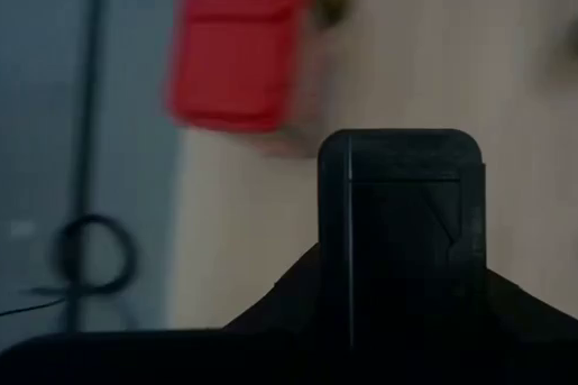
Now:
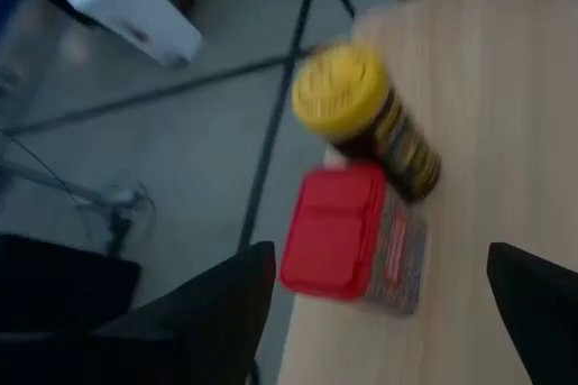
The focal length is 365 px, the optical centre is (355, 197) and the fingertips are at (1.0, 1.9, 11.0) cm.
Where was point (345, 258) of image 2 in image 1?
[259, 83]
